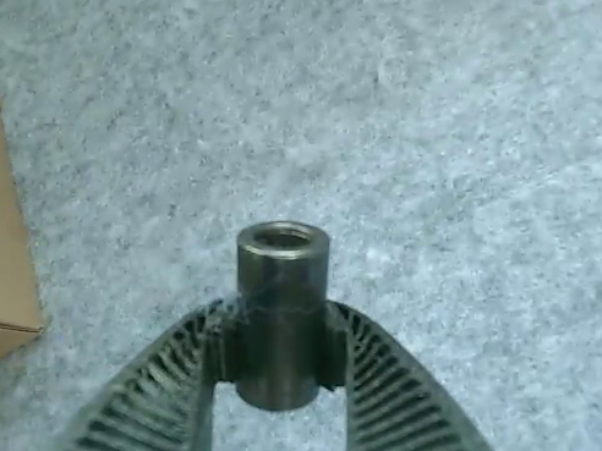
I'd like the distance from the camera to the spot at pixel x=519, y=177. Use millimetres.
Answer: The depth is 172 mm.
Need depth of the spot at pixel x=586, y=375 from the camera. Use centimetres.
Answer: I'd estimate 15.0 cm.
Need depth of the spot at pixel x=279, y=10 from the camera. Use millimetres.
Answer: About 226 mm from the camera.
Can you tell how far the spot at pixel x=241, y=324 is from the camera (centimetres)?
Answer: It's about 11.2 cm away.
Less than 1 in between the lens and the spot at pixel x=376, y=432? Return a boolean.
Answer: false
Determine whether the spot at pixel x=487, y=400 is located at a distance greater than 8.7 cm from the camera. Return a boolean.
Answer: true
